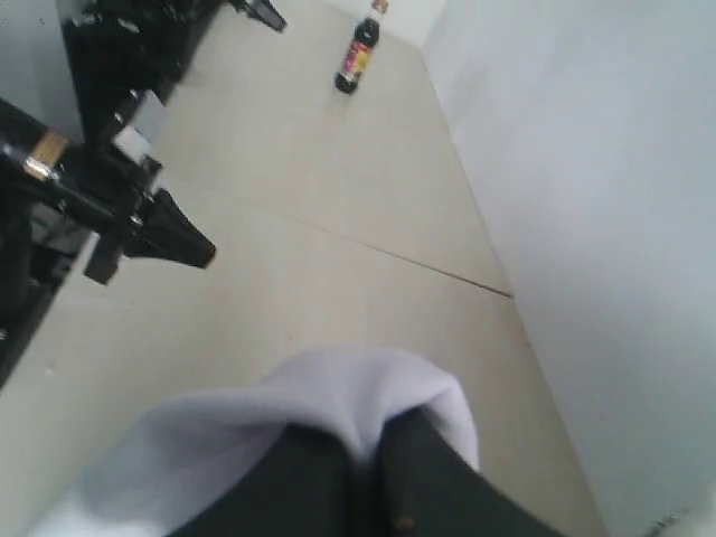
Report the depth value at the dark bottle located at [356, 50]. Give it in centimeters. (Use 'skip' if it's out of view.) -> around 135.6 centimeters
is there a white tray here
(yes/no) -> no
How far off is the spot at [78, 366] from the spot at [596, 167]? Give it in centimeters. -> around 78.2 centimeters
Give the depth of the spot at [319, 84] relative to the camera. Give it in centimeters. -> around 140.8 centimeters
